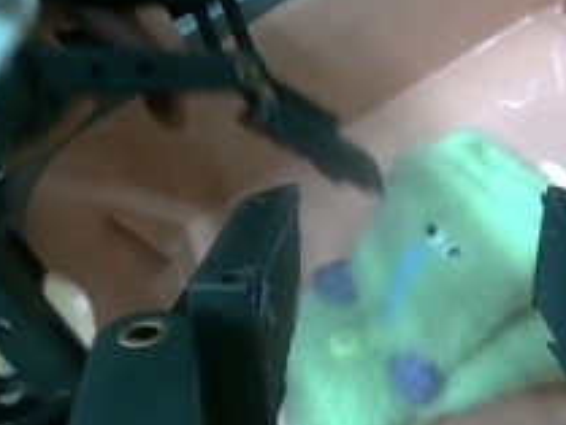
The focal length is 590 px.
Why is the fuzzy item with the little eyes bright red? It isn't red; the fuzzy item with the eyes is light green.
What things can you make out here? I can see dark gripper parts, a pinkish-orange basin or tub, and a fuzzy green item with eyes and purple round patches.
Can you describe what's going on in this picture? Dark gripper parts frame a view into a smooth, pinkish-orange basin or tub. A fuzzy, light green item with small eyes, a blue stripe and purple round patches lies on the right side.
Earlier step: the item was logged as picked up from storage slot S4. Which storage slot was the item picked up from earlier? It was picked up from storage slot S4.
What depth does the camera see the spot at pixel column 350, row 299 at (metres)? Roughly is fine. 0.20m
Roughly how far is the spot at pixel column 134, row 25 from the green glove at column 440, row 236 in the actual scene (metres)? Roughly is fine. 0.11m
Which is closest to the camera between the spot at pixel column 104, row 293 and the spot at pixel column 134, row 25? the spot at pixel column 134, row 25
Compared with the spot at pixel column 350, row 193, is the green glove at column 440, row 236 closer to the camera? Answer yes or no. yes
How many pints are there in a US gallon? Eight pints
